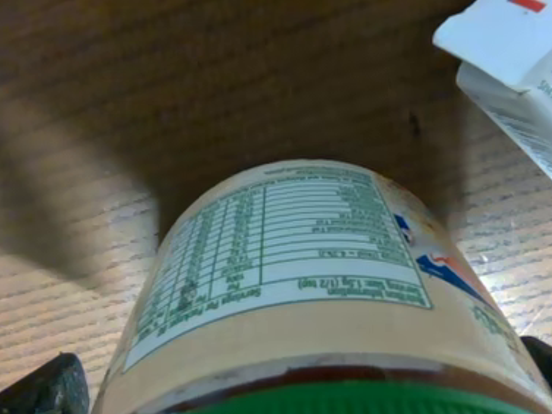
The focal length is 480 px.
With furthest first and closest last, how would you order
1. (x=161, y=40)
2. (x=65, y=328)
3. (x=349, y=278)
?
1. (x=65, y=328)
2. (x=161, y=40)
3. (x=349, y=278)

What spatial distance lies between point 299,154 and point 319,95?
0.012 metres

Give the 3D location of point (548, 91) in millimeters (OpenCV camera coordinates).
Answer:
(39, -16, 66)

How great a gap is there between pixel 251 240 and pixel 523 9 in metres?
0.053

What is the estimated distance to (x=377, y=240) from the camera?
0.226 ft

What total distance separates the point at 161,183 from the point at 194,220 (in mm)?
16

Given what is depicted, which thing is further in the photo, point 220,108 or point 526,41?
point 220,108

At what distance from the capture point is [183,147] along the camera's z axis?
0.097 m

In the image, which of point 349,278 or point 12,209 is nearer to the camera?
point 349,278

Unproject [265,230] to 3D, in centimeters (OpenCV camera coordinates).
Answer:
(-0.1, 0.4, 7.2)

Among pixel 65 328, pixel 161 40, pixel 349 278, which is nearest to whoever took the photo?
pixel 349 278

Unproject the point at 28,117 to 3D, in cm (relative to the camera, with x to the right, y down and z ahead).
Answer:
(-4.8, -1.7, 9.4)

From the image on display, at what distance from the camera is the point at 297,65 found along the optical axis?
0.090 metres

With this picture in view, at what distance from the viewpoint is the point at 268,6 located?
8.6cm

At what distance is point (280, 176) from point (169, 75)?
29mm

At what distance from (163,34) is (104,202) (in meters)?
0.037

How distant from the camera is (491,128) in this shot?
95 mm

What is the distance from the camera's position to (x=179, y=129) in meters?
0.095

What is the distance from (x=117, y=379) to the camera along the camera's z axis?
6.2 cm

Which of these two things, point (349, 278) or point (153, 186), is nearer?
point (349, 278)

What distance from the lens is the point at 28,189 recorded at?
0.330 feet

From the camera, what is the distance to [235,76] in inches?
3.58
